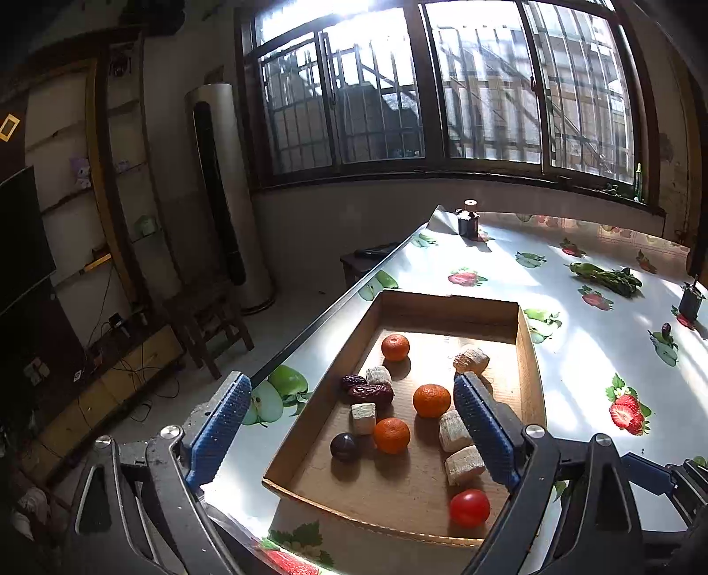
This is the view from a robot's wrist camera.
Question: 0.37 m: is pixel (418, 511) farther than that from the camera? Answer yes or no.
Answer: no

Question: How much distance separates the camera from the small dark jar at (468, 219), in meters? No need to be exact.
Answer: Close to 0.64 m.

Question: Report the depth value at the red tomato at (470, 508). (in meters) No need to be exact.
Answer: I'd estimate 0.13 m.

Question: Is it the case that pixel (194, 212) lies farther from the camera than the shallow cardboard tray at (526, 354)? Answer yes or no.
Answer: yes

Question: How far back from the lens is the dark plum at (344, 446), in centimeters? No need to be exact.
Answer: 20 cm, roughly.

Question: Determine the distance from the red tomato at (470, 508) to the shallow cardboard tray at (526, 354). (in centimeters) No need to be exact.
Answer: It's about 19 cm.

